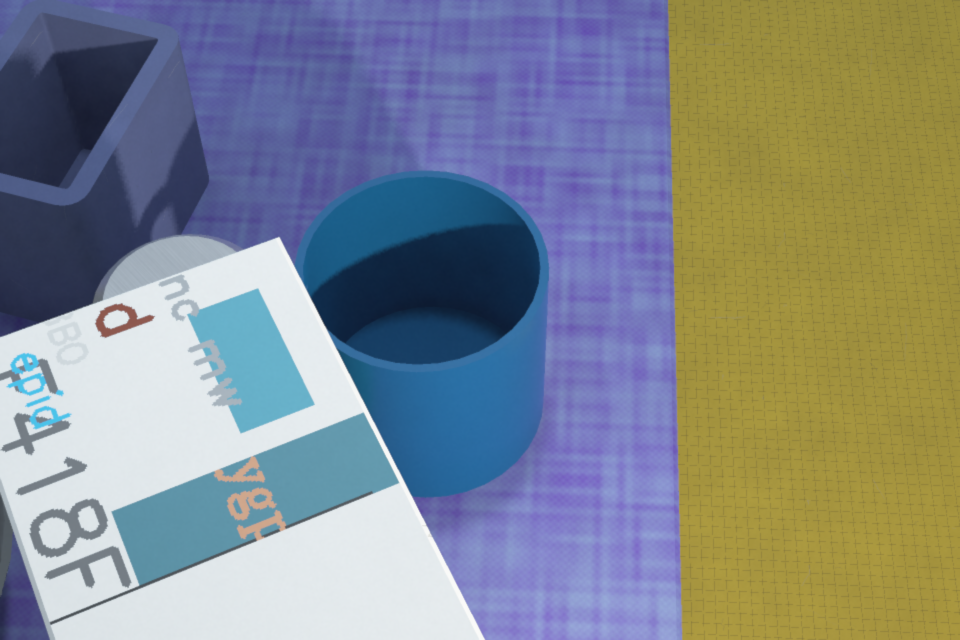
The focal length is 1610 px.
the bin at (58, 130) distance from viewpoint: 66 cm
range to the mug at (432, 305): 64 cm
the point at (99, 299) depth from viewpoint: 48 cm
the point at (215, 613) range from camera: 25 cm
